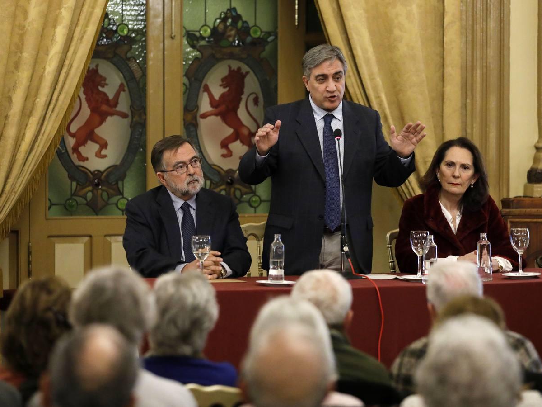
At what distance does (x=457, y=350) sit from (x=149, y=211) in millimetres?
5380

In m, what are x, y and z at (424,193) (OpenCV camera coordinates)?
(0.83, -0.06, 8.77)

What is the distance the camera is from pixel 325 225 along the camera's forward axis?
26.5 ft

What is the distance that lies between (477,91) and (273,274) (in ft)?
13.8

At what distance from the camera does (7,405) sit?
11.9ft

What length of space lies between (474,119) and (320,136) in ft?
9.26

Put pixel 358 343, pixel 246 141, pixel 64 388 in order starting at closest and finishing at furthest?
1. pixel 64 388
2. pixel 358 343
3. pixel 246 141

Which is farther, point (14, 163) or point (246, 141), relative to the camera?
point (246, 141)

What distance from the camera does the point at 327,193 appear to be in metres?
8.12

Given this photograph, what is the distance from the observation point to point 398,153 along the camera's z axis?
26.6 ft

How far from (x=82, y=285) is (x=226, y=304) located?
2.76 m

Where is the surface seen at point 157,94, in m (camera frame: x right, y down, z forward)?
(-0.79, -0.76, 11.31)

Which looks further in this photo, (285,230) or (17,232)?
(17,232)

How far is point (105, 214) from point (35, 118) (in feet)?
5.40

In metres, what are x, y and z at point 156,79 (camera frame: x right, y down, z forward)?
(-0.80, -0.87, 11.30)

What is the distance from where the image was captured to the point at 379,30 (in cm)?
1078

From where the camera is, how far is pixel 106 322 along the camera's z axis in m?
3.68

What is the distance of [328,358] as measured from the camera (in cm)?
317

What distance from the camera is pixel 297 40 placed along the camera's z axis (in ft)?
38.1

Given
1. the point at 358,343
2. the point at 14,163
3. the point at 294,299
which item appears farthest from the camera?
the point at 14,163

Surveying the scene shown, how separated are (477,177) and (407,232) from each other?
473mm

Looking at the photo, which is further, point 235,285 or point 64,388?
point 235,285

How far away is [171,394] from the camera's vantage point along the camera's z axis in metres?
3.64
